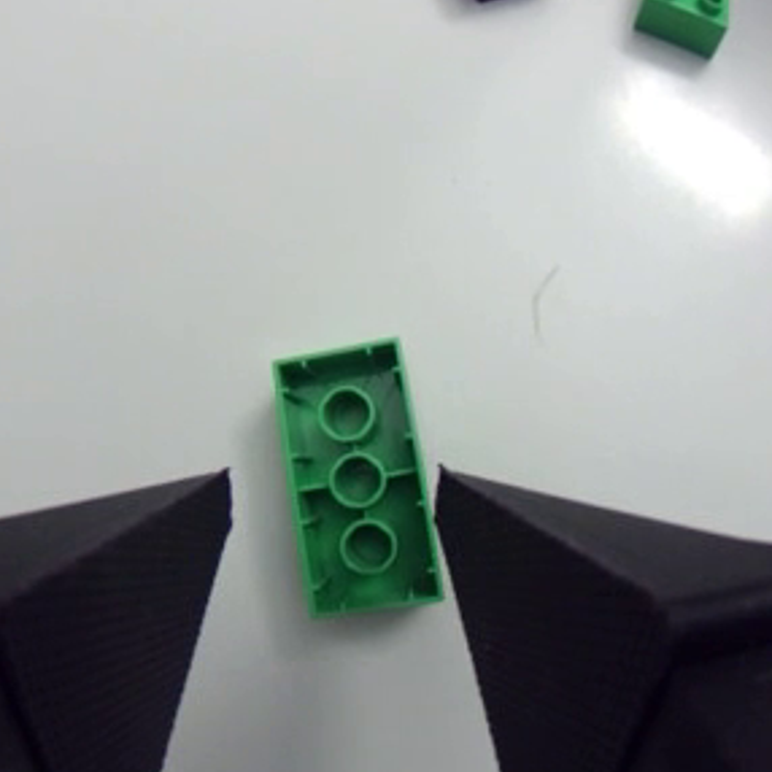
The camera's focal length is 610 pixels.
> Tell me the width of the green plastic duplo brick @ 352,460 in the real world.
About 1.2 inches
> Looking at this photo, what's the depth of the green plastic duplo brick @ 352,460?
About 5.6 inches
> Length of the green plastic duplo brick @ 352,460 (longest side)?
About 2.5 inches
